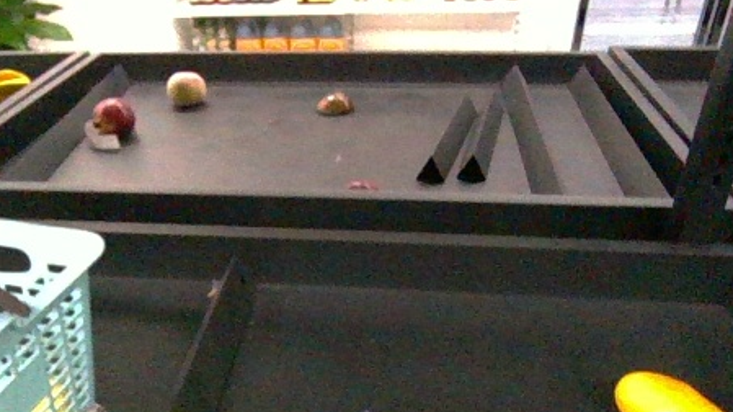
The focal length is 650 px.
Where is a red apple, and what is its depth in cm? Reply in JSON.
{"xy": [115, 116], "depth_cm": 126.6}
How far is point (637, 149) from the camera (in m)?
1.064
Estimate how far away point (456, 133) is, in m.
1.222
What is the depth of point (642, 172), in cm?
100.4
